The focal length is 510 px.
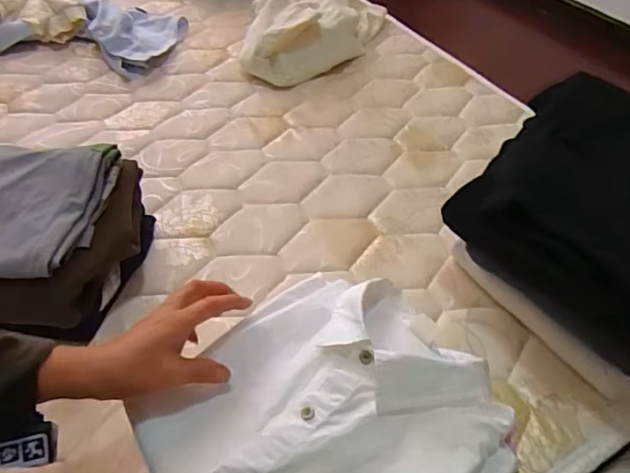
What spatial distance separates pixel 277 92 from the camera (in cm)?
94.8

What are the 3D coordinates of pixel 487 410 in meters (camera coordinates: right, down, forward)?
(0.146, 0.147, 0.463)

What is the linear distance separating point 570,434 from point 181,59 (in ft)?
2.96

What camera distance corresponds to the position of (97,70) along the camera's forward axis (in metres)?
0.97

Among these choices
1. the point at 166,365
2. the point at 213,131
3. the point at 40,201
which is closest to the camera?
the point at 166,365

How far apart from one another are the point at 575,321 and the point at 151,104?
74.8cm

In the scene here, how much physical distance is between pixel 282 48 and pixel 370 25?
0.27 metres

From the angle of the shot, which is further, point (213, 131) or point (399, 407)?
point (213, 131)

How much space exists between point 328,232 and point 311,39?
454 millimetres

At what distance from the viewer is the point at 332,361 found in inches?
18.87

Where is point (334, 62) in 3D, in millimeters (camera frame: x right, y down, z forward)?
(39, -350, 984)

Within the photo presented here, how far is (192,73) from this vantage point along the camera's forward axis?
3.196 ft

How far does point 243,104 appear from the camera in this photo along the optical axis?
0.91 meters

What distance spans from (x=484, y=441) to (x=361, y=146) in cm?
52.3

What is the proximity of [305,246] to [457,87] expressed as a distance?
0.49 metres

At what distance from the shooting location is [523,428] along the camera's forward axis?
551 mm

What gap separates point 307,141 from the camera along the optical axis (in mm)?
859

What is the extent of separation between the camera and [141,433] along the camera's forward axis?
434 mm

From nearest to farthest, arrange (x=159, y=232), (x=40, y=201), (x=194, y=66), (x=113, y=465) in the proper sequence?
(x=113, y=465)
(x=40, y=201)
(x=159, y=232)
(x=194, y=66)

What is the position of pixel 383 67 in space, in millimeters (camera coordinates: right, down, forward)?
(137, -345, 1005)

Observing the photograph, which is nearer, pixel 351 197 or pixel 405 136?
pixel 351 197

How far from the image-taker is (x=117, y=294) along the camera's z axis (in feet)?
2.08
